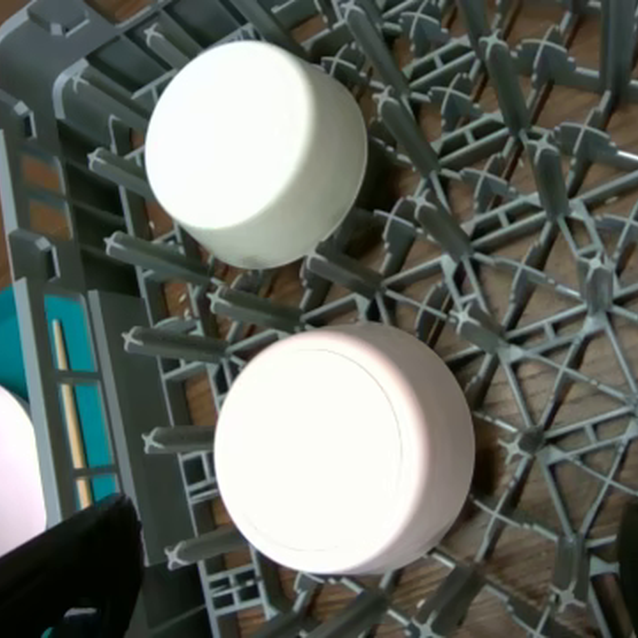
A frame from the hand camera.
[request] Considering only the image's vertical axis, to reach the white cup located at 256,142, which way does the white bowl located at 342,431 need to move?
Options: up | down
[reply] up
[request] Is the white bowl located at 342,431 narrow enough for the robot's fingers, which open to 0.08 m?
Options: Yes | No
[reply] No
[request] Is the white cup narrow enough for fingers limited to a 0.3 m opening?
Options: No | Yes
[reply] Yes
